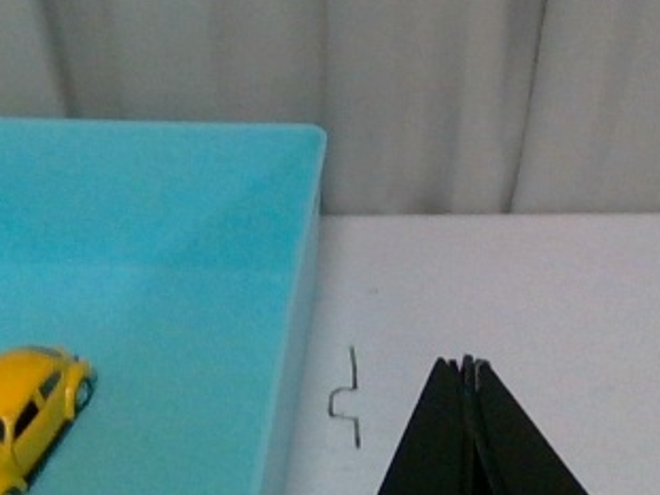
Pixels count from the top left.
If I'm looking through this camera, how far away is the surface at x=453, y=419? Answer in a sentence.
The estimated depth of the surface at x=453, y=419 from the camera is 3.4 inches.
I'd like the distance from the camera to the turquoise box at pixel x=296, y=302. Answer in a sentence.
The z-distance from the camera to the turquoise box at pixel x=296, y=302 is 15.0 inches.
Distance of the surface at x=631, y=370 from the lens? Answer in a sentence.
The image puts the surface at x=631, y=370 at a depth of 18.3 inches.
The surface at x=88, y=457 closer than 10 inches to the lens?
No.
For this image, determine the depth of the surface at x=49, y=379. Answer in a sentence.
Seen from the camera, the surface at x=49, y=379 lies at a depth of 16.4 inches.
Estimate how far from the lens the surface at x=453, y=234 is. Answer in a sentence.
The range from the camera to the surface at x=453, y=234 is 22.3 inches.
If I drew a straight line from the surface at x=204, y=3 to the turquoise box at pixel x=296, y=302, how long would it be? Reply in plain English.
Straight-line distance, the surface at x=204, y=3 to the turquoise box at pixel x=296, y=302: 8.1 inches.
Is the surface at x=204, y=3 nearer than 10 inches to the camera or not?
No.
